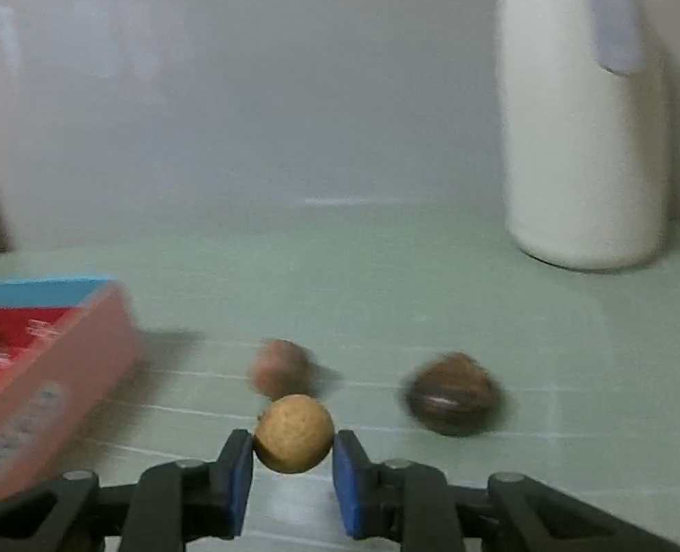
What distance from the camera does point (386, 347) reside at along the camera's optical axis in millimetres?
288

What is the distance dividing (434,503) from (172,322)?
12.11 inches

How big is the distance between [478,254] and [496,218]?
3.44 inches

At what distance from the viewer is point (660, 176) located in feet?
1.024

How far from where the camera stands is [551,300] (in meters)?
0.308

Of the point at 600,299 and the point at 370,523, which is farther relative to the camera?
the point at 600,299

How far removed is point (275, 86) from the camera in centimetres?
48.1

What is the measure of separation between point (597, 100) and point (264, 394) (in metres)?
0.269

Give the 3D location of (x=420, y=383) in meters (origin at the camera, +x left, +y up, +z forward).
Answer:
(-0.036, -0.047, 0.220)

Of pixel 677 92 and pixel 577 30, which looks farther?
pixel 677 92

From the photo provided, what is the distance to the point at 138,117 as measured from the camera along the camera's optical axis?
1.758ft

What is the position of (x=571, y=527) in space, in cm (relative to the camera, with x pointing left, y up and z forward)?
(-4.0, -4.1, 7.2)

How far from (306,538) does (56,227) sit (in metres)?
0.628

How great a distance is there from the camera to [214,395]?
264 mm

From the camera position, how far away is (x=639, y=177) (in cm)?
30.2

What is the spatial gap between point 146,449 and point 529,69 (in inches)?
12.80

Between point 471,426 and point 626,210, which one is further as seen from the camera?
point 626,210

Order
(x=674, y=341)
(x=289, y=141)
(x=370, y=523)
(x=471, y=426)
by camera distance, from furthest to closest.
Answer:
(x=289, y=141) → (x=674, y=341) → (x=471, y=426) → (x=370, y=523)

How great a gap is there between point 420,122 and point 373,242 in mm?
124

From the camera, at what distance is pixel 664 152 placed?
31.0 cm

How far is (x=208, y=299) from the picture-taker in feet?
1.247

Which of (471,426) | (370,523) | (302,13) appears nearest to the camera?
(370,523)

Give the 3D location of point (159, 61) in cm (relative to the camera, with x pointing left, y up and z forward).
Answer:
(19.1, 23.9, 50.1)
